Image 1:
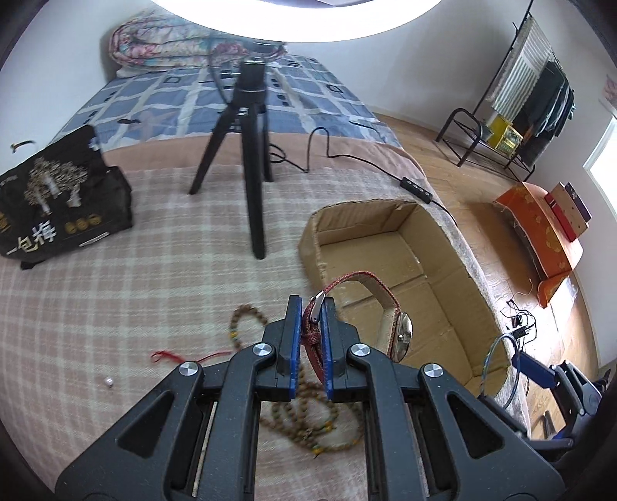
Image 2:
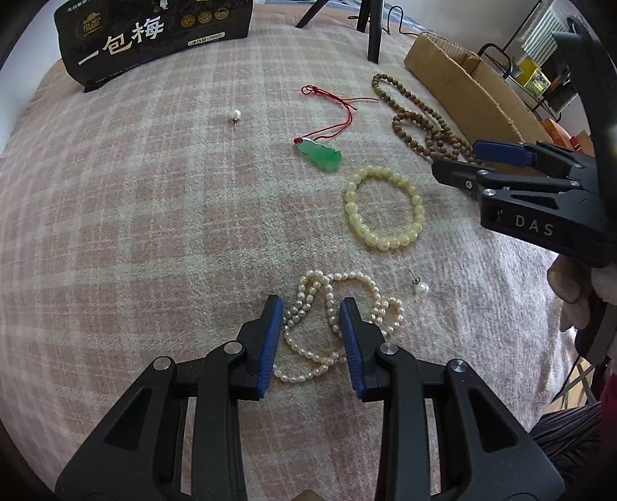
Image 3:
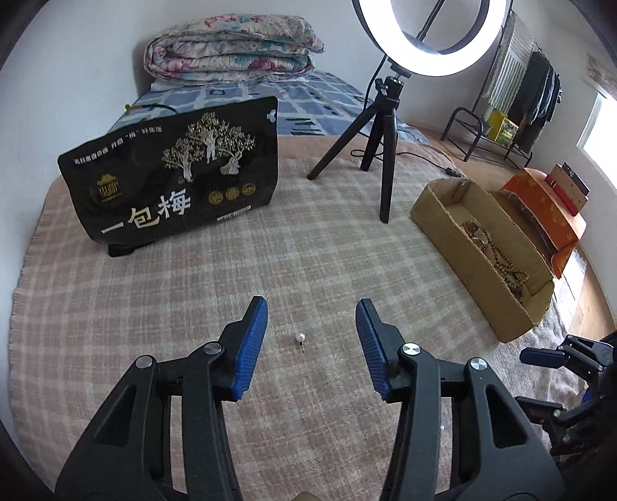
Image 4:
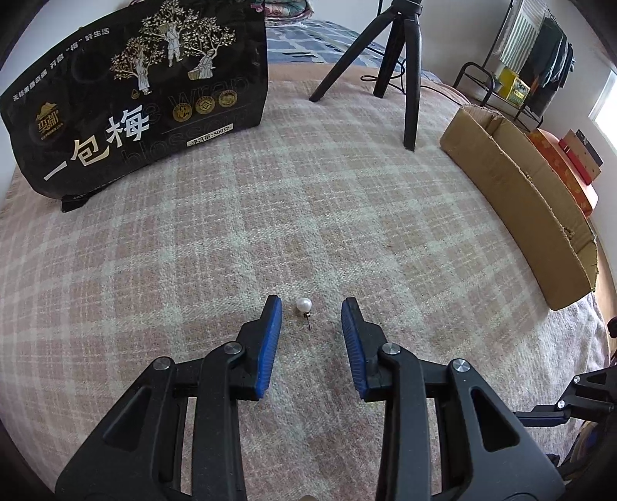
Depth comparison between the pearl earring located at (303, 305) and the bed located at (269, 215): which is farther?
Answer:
The bed.
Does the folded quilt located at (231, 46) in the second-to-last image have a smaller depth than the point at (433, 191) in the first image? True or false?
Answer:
False.
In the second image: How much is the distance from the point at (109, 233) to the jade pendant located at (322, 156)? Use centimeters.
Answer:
15 cm.
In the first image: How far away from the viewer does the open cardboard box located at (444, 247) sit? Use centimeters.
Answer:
26 cm.
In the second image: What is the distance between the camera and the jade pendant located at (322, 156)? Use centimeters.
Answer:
15 cm.
